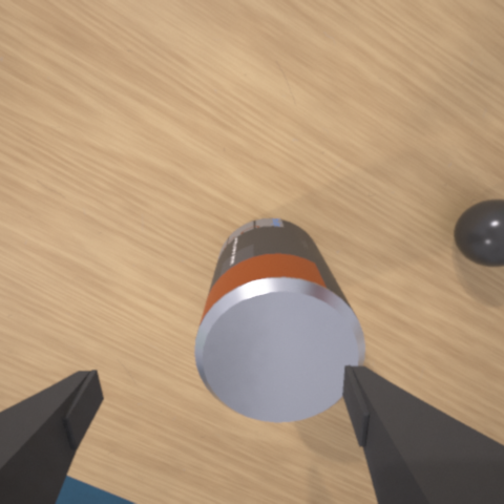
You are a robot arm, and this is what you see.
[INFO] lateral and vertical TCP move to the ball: 14.9 cm right, 0.6 cm up
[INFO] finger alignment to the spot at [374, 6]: 7.7 cm right, 12.7 cm up
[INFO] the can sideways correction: 1.9 cm right
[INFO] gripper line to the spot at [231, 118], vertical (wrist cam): 6.8 cm up
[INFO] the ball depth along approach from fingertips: 11.5 cm
